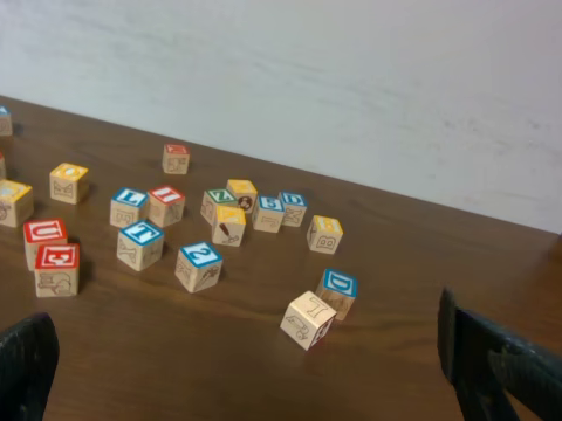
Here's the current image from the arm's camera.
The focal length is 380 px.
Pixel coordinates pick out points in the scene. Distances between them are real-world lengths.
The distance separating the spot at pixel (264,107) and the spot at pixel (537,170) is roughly 0.457 metres.
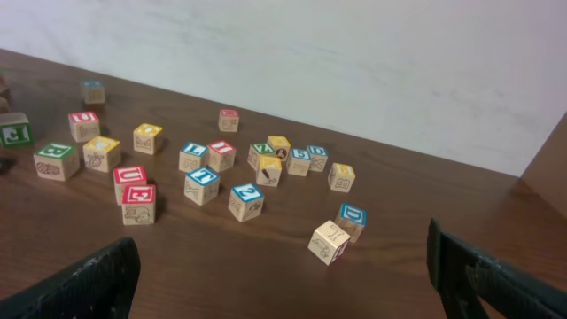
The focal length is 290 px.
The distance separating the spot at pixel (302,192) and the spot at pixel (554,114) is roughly 0.582 metres.
